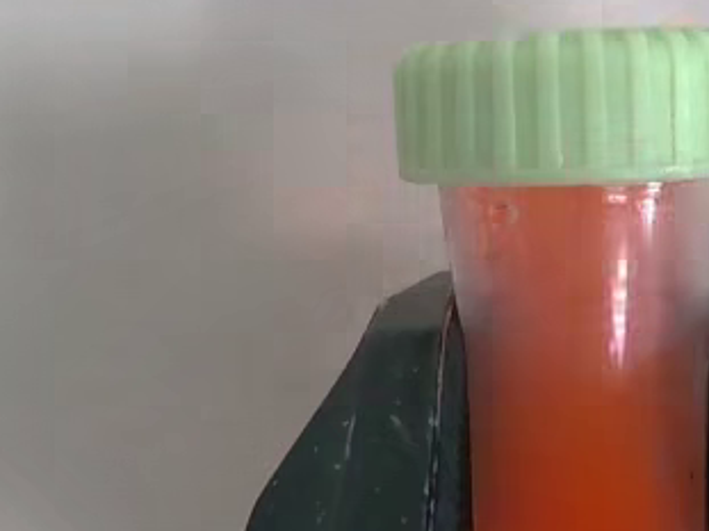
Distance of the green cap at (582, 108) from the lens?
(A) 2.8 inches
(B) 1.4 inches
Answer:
(A)
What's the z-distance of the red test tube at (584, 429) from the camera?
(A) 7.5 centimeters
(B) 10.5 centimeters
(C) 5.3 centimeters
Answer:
(A)
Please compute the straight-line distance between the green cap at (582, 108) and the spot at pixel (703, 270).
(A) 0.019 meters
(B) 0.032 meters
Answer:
(A)
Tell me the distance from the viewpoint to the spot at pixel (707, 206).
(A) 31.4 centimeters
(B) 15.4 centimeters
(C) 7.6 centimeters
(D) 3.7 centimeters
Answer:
(C)
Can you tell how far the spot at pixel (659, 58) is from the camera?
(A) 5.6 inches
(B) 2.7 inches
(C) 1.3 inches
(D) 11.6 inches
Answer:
(B)
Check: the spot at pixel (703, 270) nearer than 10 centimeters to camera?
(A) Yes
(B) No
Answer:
(A)
